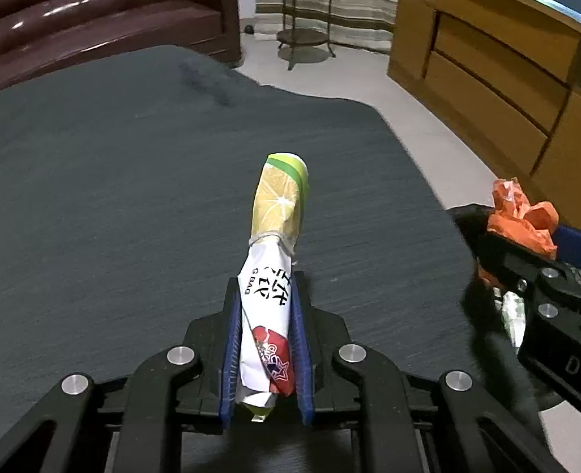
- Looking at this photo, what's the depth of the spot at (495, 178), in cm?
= 112.6
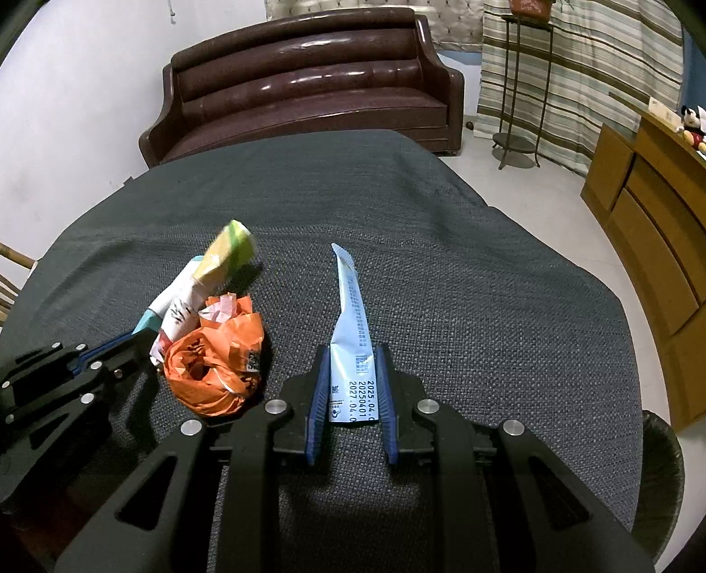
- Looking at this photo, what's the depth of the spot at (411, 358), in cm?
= 12.5
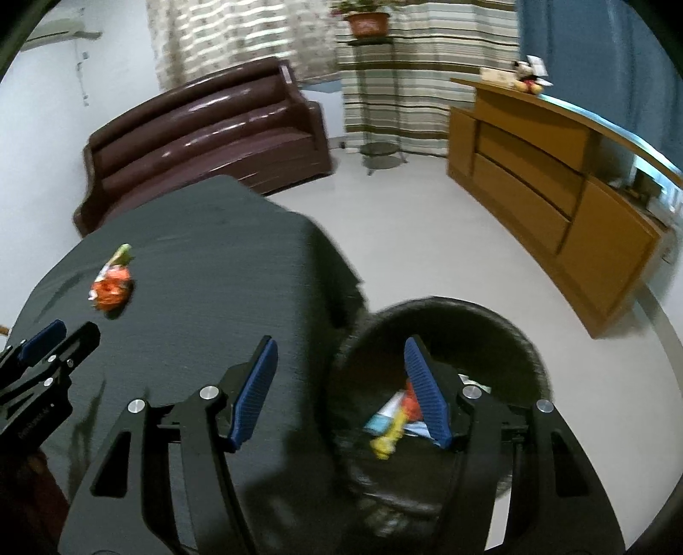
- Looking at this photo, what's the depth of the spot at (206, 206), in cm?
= 39.0
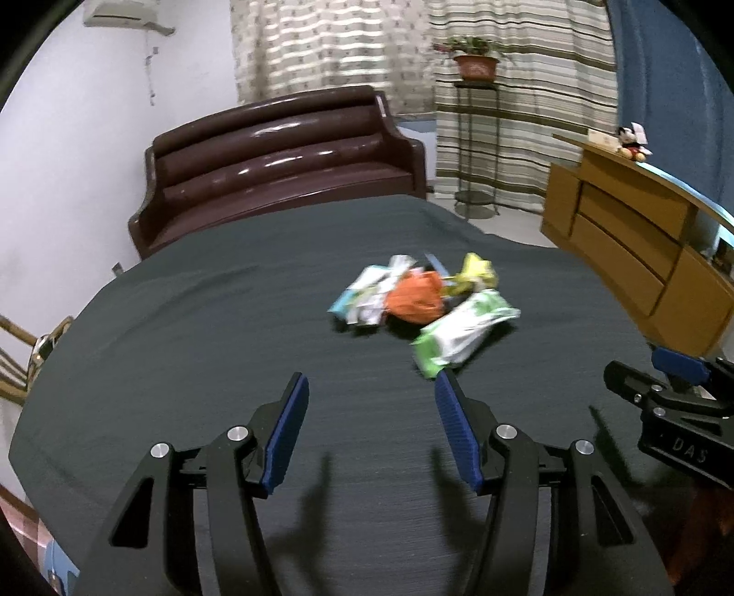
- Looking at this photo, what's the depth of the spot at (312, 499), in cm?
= 12.1
